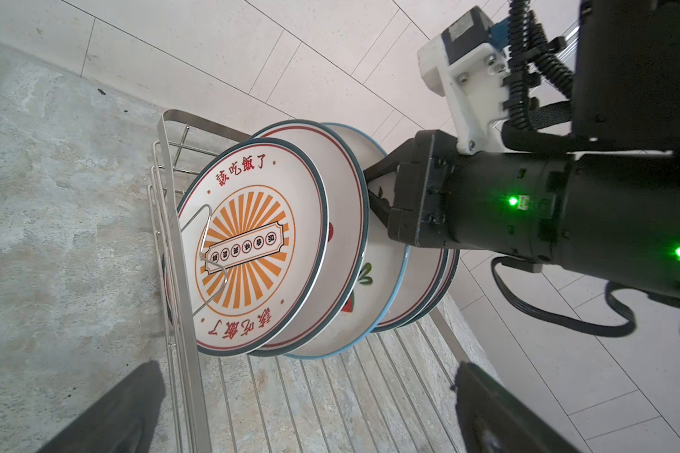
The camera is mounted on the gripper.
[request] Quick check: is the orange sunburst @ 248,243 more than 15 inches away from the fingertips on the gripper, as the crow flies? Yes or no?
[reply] No
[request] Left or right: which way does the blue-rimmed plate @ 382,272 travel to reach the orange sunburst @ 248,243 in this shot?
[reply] Left
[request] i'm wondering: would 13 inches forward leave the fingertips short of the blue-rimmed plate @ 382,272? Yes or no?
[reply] No
